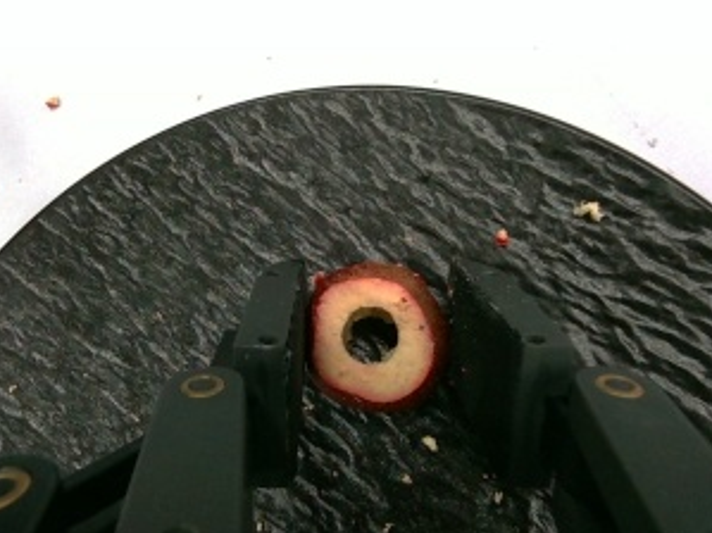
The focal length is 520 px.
- Work out how much farther the spot at 622,27 lies from the camera than the spot at 196,291 does.
- 2.0 cm
- So how far away from us is the spot at 263,72 in this picture?
- 15.2 cm
- Which one is more in the foreground, the plate at pixel 125,239 or the spot at 382,55?
- The plate at pixel 125,239
- Could you estimate how far the spot at 536,512 is from the camera?
- 10.7 cm
- What's the z-distance of the spot at 146,132 from the camera?
- 15.1 cm
- The plate at pixel 125,239 to the spot at 408,44, how far?
- 9.5 cm
